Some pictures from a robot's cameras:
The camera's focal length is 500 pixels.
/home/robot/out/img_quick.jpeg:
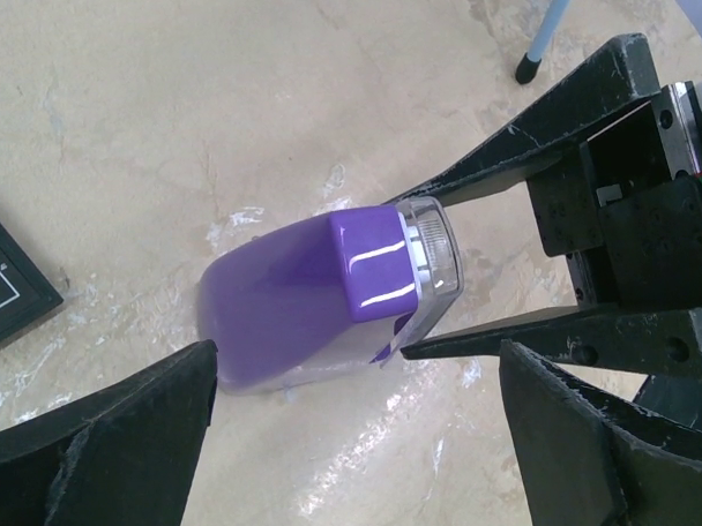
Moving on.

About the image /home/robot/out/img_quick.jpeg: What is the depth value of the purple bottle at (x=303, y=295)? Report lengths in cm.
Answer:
17.8 centimeters.
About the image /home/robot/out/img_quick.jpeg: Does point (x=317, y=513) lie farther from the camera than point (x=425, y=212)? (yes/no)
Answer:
Yes.
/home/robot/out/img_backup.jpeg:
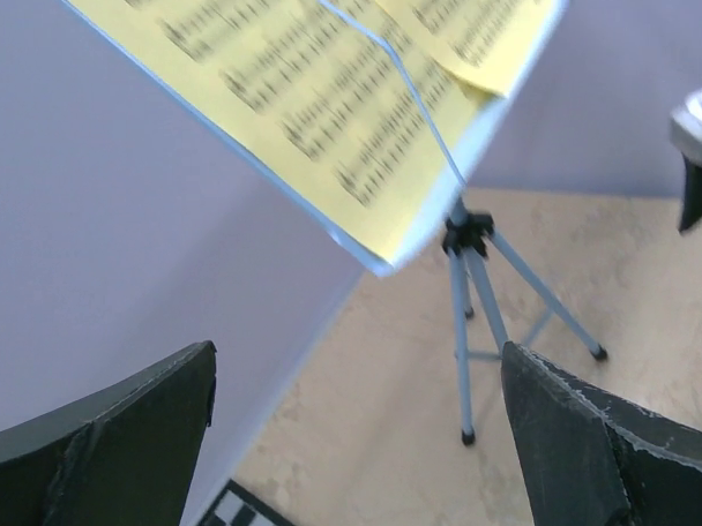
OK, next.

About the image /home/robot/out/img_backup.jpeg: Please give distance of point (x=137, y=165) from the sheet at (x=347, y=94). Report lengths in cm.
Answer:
45.7 centimeters.
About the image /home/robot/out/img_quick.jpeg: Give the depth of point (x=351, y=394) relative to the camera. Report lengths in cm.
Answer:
35.7 centimeters.
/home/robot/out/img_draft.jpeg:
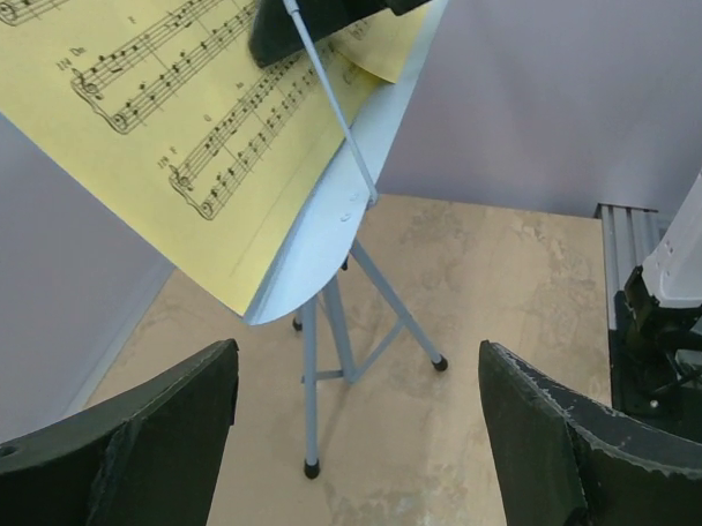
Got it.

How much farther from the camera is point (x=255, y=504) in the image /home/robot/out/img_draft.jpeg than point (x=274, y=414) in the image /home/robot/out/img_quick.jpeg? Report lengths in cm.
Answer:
25.9 centimeters.
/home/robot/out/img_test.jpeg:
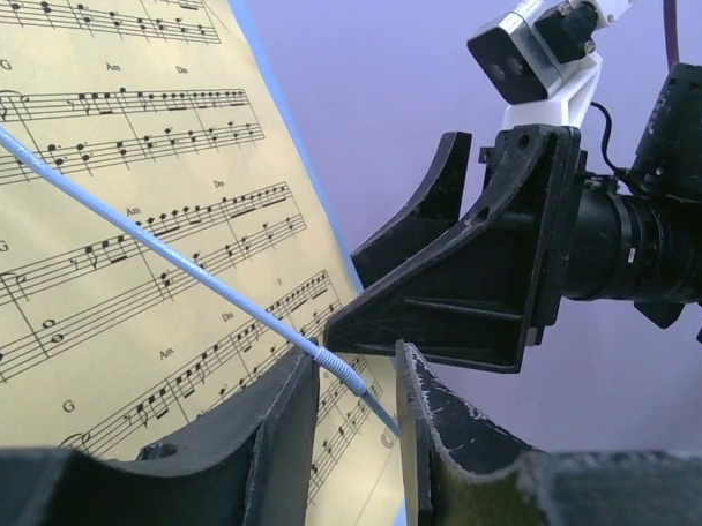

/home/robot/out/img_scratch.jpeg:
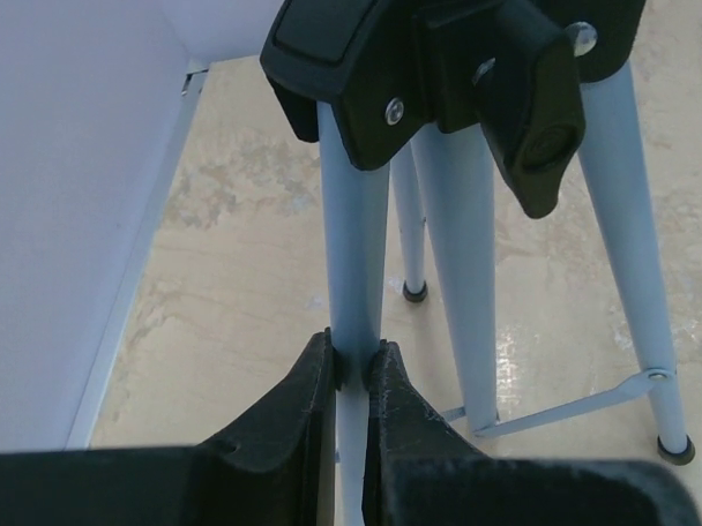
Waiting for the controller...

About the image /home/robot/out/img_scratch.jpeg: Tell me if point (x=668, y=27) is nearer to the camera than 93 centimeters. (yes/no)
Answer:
Yes.
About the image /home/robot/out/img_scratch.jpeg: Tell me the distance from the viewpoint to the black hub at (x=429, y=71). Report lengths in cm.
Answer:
11.0 centimeters.
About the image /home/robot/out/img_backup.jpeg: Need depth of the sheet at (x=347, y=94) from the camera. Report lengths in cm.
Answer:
32.0 centimeters.
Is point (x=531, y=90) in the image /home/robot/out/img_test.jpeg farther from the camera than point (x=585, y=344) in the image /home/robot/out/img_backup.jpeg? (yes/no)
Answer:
No.
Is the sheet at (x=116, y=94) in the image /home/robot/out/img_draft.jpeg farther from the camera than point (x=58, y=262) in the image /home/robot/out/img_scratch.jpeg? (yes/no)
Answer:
No.
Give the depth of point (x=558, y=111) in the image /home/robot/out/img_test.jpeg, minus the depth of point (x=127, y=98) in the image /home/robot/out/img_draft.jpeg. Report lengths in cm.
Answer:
4.0 centimeters.
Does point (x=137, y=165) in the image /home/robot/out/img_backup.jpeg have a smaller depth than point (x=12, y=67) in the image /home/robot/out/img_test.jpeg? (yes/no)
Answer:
No.
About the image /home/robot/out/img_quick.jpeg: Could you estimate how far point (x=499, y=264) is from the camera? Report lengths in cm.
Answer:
42.4 centimeters.
